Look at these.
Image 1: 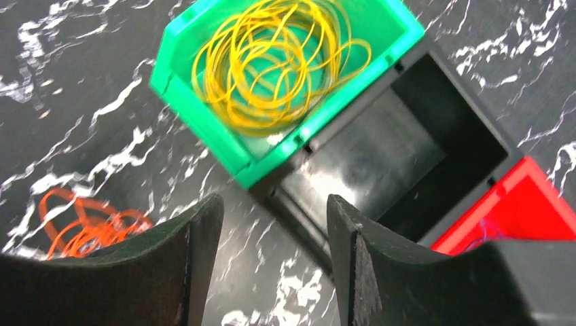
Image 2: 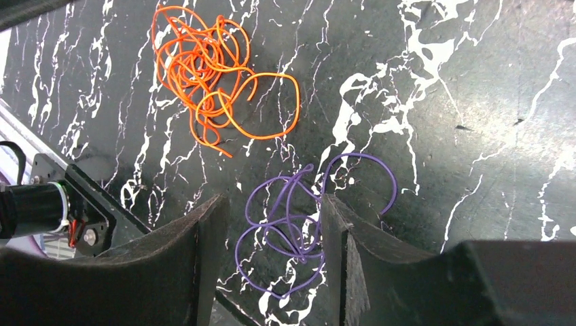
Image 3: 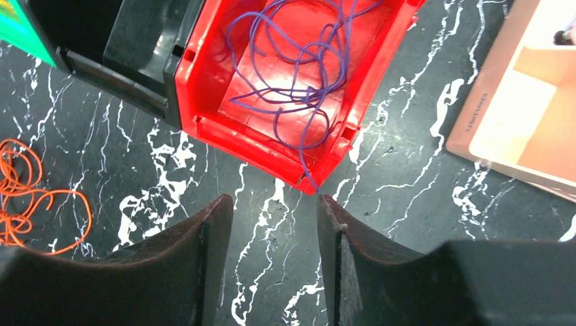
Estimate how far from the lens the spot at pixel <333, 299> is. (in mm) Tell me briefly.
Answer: Depth: 97 mm.
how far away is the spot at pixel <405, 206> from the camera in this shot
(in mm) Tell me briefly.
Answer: Around 265 mm.
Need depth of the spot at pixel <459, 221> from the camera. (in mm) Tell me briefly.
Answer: Depth: 262 mm.
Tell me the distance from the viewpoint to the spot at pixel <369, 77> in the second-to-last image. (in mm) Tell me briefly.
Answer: 200 mm from the camera.
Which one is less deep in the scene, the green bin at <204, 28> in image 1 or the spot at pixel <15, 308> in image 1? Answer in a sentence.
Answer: It looks like the spot at pixel <15, 308> in image 1 is nearer.
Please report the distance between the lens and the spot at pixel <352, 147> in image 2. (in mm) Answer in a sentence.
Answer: I'd estimate 206 mm.
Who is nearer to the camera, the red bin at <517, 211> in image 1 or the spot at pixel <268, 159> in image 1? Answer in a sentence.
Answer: The spot at pixel <268, 159> in image 1 is closer.
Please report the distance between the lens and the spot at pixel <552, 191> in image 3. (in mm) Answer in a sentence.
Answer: It's 245 mm away.
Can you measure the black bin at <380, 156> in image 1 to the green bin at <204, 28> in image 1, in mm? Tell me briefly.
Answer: Close to 194 mm.
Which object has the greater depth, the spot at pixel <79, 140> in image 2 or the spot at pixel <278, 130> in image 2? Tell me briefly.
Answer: The spot at pixel <79, 140> in image 2, I'd say.
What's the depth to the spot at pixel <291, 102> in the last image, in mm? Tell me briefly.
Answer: 259 mm or so.
